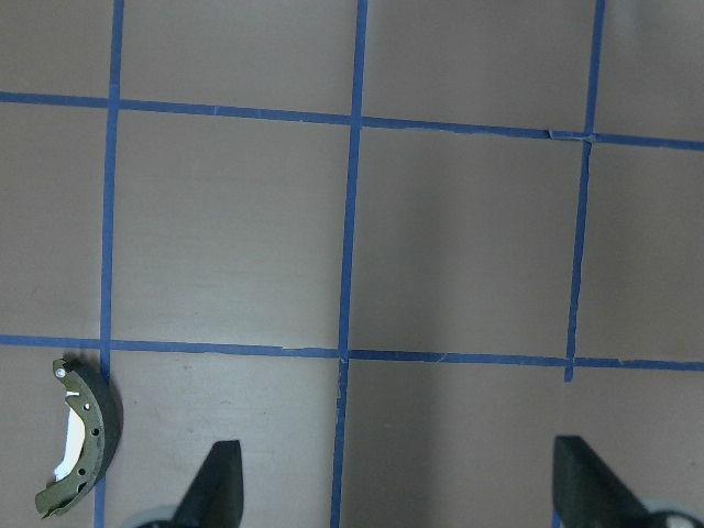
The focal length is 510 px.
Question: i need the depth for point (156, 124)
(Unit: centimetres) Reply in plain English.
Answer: Point (156, 124) lies at roughly 51.0cm from the camera.

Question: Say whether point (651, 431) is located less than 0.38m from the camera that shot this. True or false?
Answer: false

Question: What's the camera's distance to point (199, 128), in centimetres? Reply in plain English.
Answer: Looking through the camera, point (199, 128) is about 51.3cm away.

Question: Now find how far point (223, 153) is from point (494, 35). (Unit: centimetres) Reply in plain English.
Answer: Straight-line distance, point (494, 35) to point (223, 153): 30.4cm.

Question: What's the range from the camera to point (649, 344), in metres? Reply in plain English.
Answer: In camera coordinates, point (649, 344) has a depth of 0.554m.

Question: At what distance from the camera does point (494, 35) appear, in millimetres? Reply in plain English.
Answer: Point (494, 35) appears at a camera distance of 528mm.

